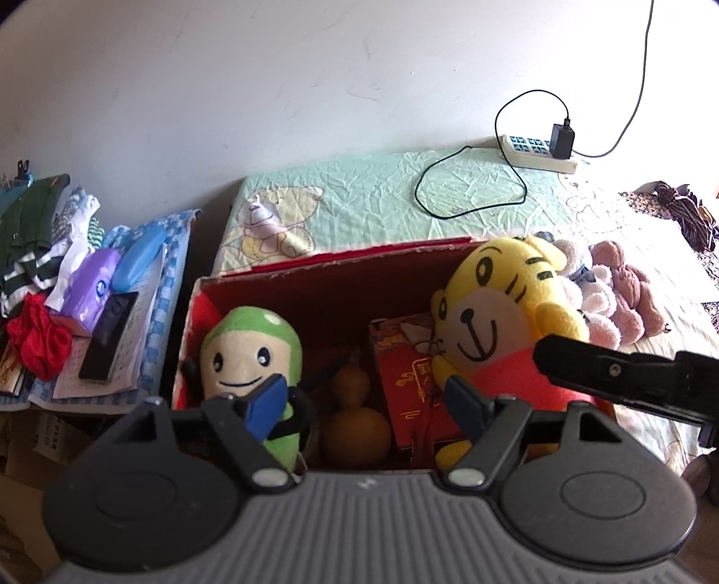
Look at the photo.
depth to the purple tissue pack at (92,287) - 39 centimeters
depth to the brown gourd at (354,426) - 24 centimeters
yellow tiger plush (x, y) - (494,306)
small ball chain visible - no
